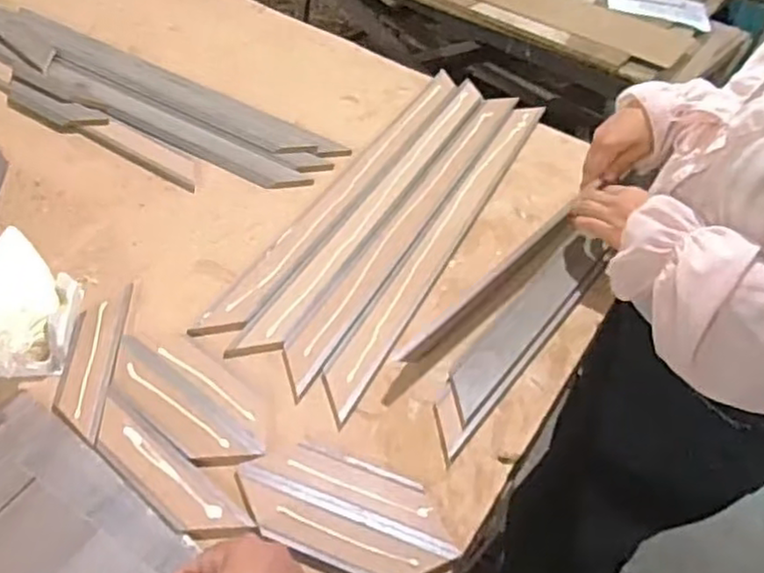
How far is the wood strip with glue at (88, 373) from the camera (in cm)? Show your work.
Endpoints: (132, 283), (87, 442)
Real span ≈ 15.9 cm
Span in the image = √((132 - 87)² + (442 - 283)²) = 165 px
Focal length ≈ 680 px
Depth = focal length × real span / span in the image = 680 × 15.9 / 165 = 65.5 cm
